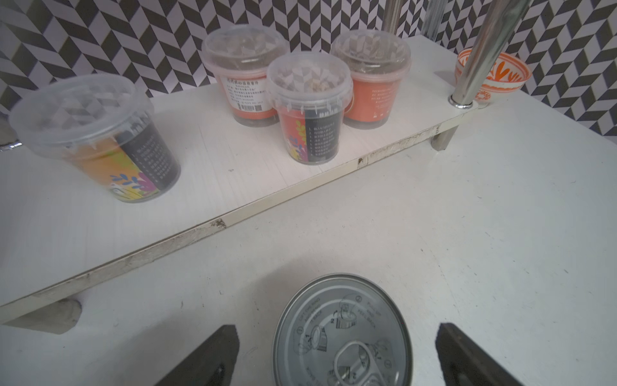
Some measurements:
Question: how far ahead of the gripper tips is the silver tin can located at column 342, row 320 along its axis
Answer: 1.9 cm from the fingertips.

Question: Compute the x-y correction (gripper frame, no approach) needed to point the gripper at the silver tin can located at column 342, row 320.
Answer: Go 0.9 cm right and 2.1 cm down.

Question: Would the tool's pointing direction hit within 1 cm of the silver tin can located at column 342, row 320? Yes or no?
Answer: No.

